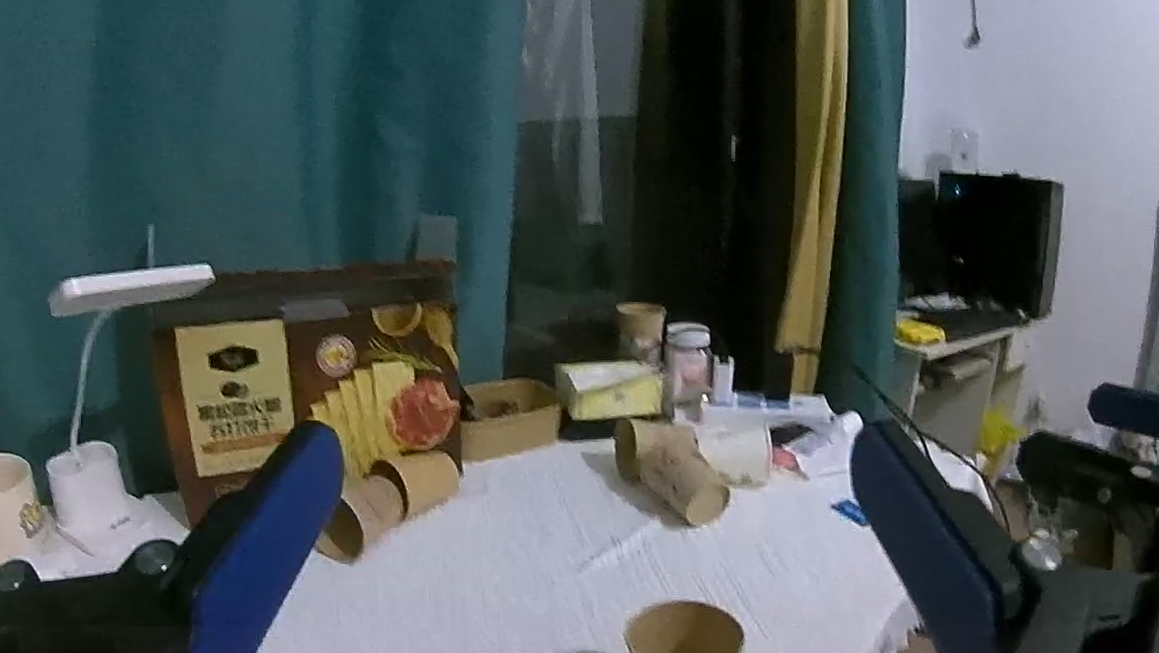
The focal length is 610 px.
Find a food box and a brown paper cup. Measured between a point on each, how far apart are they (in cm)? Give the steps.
Food box: at (614, 388), depth ≈ 78.9 cm
Brown paper cup: at (686, 646), depth ≈ 35.2 cm
Gap across the image ≈ 9.7 cm
Depth gap = 78.9 − 35.2 = 43.7 cm
Distance = √(gap across the image² + depth gap²) = √(9.7² + 43.7²) = 44.8 cm
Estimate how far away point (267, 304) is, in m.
0.521
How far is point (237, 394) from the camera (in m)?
0.504
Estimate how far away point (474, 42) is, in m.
0.695
